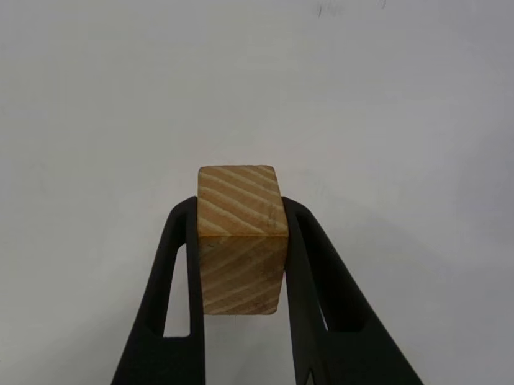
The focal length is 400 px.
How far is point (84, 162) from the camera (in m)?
0.16
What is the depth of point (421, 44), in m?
0.17
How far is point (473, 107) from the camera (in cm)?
16.1
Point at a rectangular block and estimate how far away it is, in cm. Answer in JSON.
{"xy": [243, 238], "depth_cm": 11.1}
